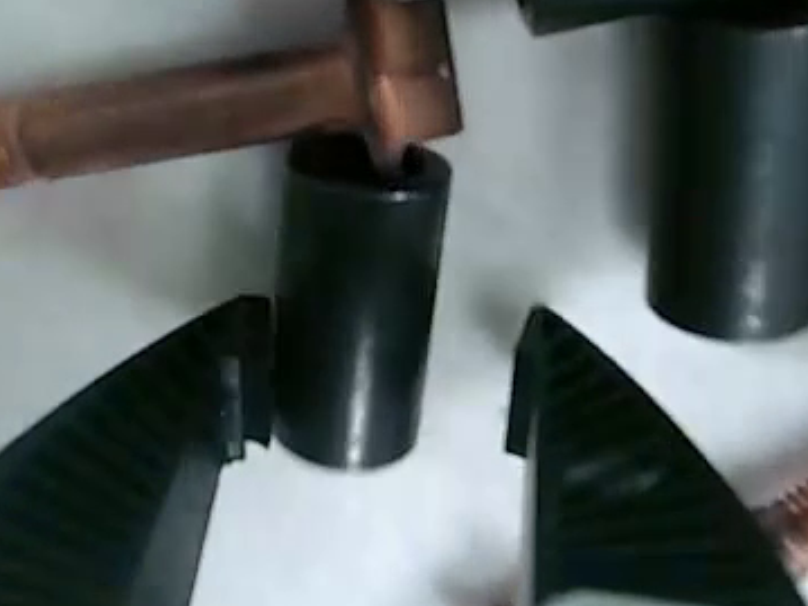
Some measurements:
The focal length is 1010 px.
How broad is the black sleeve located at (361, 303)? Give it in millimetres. Looks like 22 millimetres.
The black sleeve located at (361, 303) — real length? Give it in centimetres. About 4.4 centimetres.
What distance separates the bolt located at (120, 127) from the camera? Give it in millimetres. 136 millimetres from the camera.
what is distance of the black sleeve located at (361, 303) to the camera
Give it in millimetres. Roughly 132 millimetres.
